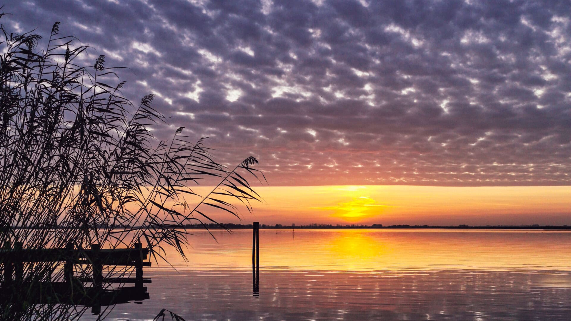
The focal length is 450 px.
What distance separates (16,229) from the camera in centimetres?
648

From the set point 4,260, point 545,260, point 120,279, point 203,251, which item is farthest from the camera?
point 203,251

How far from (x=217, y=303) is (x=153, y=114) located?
13948 mm

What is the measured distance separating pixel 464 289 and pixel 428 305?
5.80 metres

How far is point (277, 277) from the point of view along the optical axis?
3042 centimetres

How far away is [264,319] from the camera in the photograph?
1716 centimetres

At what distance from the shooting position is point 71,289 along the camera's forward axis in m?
5.52

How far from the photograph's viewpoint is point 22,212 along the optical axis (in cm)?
659

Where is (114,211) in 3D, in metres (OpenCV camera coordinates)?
(-2.88, 0.85, 7.59)

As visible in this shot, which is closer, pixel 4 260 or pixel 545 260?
pixel 4 260

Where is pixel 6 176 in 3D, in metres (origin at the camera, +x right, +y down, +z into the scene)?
(-4.11, 0.23, 6.61)

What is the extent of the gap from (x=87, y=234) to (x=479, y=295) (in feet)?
69.0

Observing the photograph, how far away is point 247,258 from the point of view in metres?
48.1

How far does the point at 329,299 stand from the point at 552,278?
17.0 metres

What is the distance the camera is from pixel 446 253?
5541cm

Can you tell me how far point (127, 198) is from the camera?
7977 millimetres

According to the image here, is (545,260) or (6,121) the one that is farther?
(545,260)

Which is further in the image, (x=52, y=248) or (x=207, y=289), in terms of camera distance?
(x=207, y=289)

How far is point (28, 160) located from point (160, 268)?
30820 mm

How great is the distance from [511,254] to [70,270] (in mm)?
55450

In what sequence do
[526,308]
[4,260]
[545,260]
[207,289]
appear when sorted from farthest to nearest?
[545,260], [207,289], [526,308], [4,260]

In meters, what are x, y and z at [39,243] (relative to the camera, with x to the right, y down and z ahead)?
(-3.55, 1.20, 6.48)

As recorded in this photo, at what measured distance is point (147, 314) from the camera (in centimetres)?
1762
